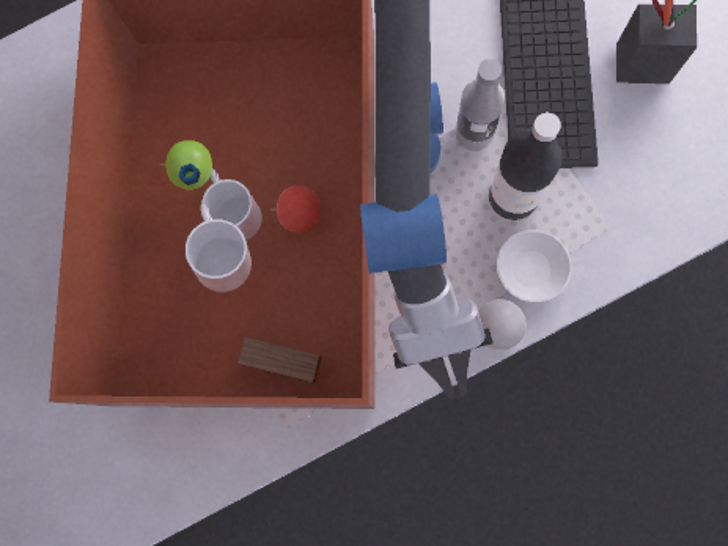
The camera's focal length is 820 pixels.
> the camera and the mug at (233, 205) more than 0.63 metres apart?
yes
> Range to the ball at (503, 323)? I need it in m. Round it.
1.2
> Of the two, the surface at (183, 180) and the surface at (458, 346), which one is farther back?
surface at (183, 180)
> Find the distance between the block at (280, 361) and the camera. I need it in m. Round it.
1.2
